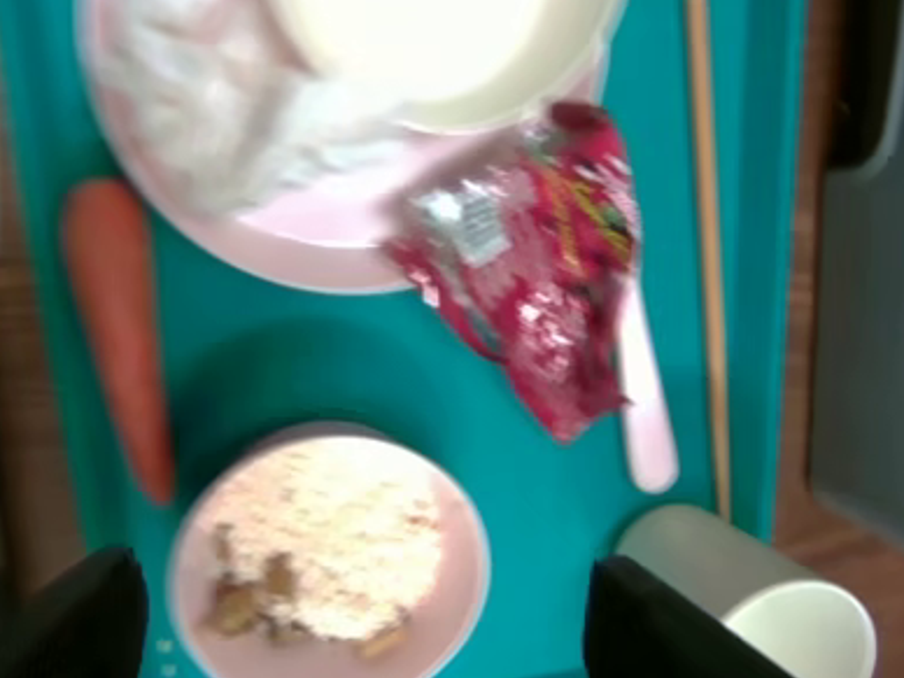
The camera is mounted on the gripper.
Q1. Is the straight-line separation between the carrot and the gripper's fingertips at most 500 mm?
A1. yes

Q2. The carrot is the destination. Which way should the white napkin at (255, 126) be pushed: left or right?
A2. left

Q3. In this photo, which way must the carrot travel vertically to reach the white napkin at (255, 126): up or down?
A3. up

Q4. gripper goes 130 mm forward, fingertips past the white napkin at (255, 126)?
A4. no

